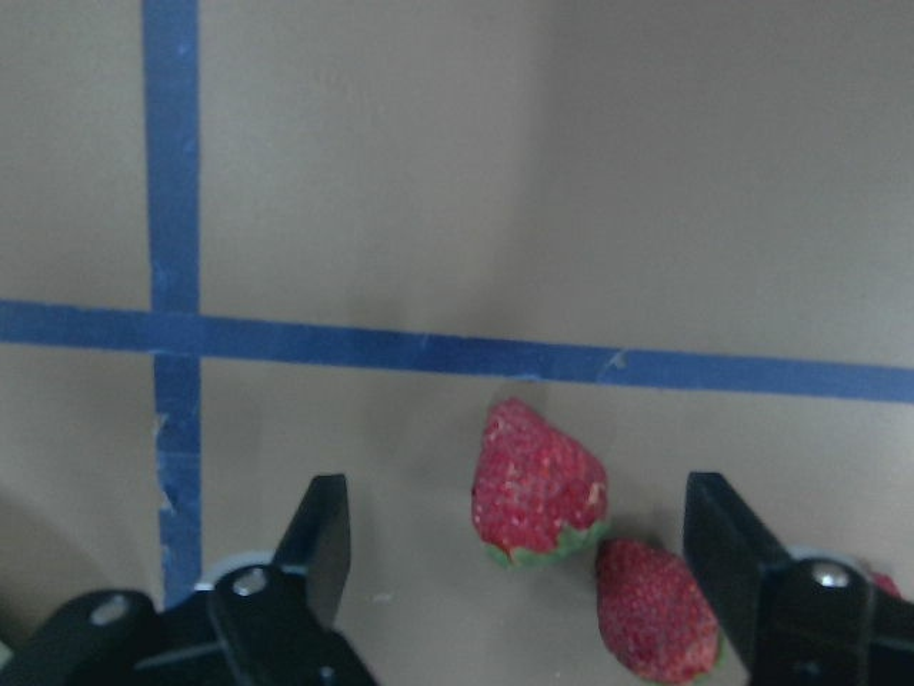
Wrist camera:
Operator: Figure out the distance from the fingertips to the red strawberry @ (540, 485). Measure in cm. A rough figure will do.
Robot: 2
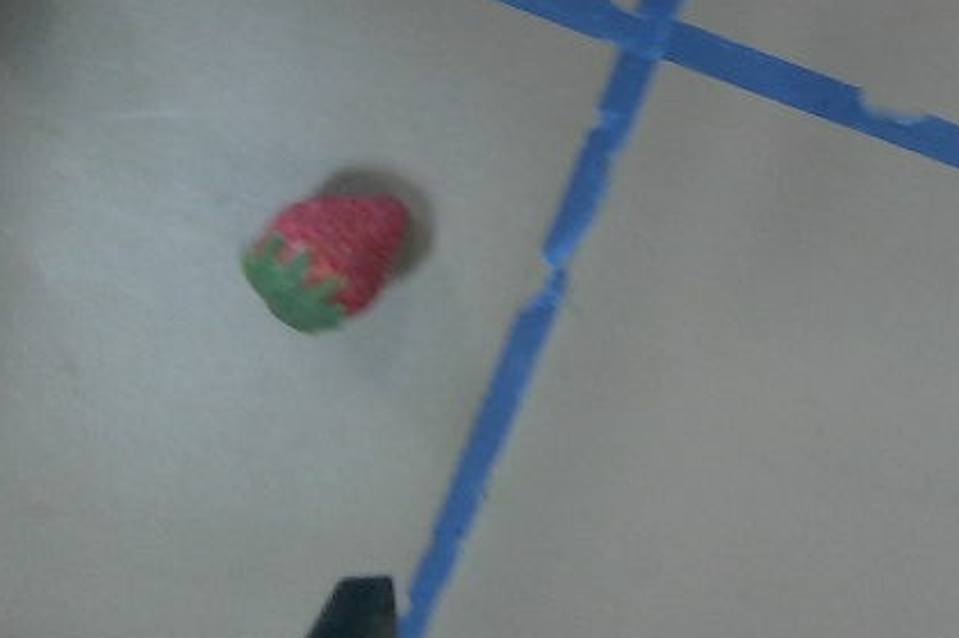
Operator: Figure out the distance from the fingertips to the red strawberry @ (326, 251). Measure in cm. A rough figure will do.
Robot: 12
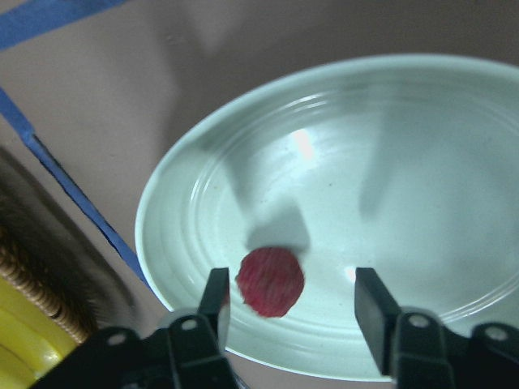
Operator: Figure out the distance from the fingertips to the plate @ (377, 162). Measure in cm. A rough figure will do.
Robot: 6
